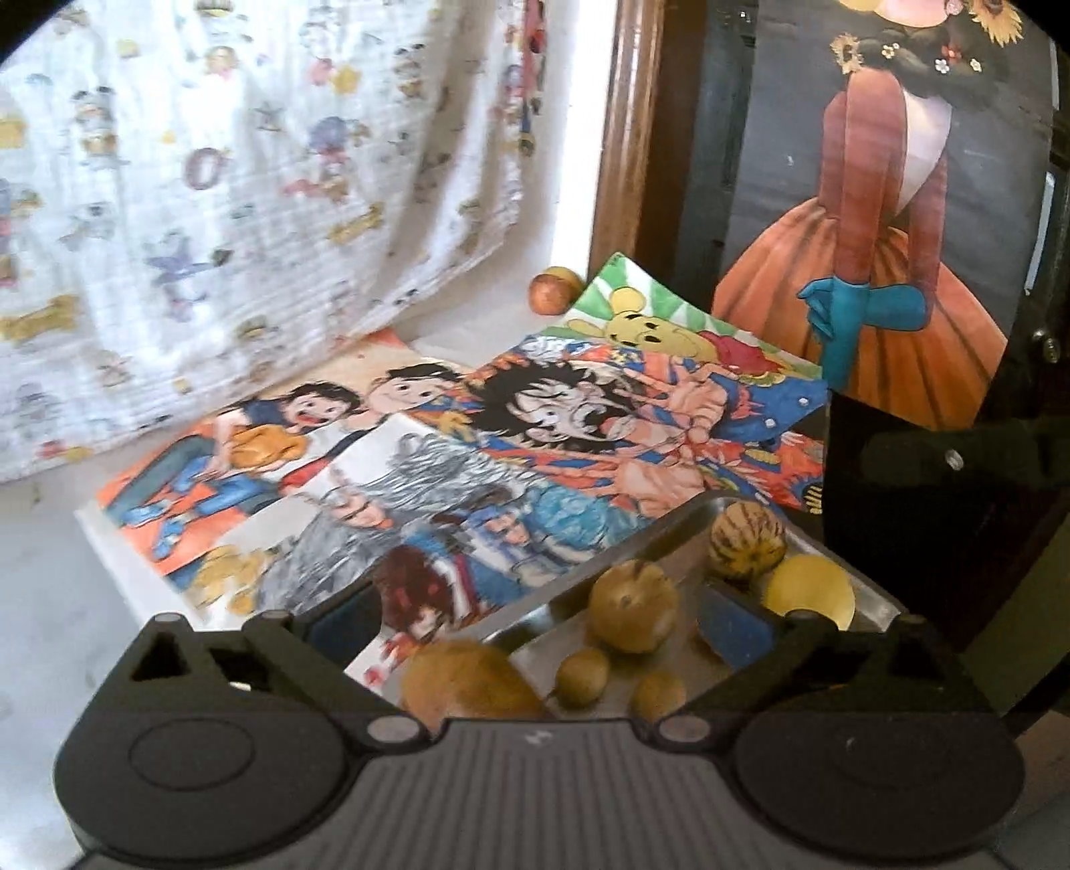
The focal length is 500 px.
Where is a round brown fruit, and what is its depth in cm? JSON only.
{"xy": [632, 606], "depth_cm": 24.6}
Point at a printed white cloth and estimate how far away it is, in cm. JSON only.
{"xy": [235, 201], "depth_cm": 29.5}
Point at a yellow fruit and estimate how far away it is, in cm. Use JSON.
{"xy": [810, 593], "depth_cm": 24.6}
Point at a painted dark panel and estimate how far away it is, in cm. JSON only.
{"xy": [870, 201], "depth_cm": 62.9}
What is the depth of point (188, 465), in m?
0.338
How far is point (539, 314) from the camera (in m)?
0.701
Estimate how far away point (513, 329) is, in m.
0.649
